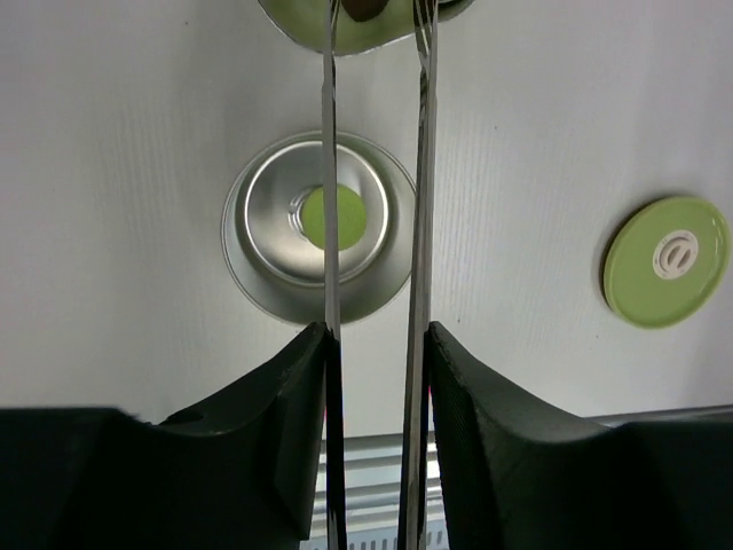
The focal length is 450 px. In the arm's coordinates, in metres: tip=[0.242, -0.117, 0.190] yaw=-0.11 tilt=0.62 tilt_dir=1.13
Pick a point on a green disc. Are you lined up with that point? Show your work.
Green disc: at (668, 257)
Going straight down, the gripper lands at: (324, 237)
Error right in the image ≈ 0.288 m
Error up in the image ≈ -0.032 m
Image right, in the arm's axes = (cos(yaw), sin(yaw)) = (cos(-0.11), sin(-0.11)) = (0.994, -0.110)
Image up, in the arm's axes = (-sin(yaw), cos(yaw)) = (0.110, 0.994)
Move = error right * image right + error up * image up = 0.288 * (0.994, -0.110) + (-0.032) * (0.110, 0.994) = (0.283, -0.063) m
Target = tip + move = (0.242, -0.117) + (0.283, -0.063) = (0.525, -0.180) m
Distance to move = sqrt(0.283^2 + (-0.063)^2) = 0.290 m
Lined up (within 0.02 m)? 0.290 >= 0.02, so no
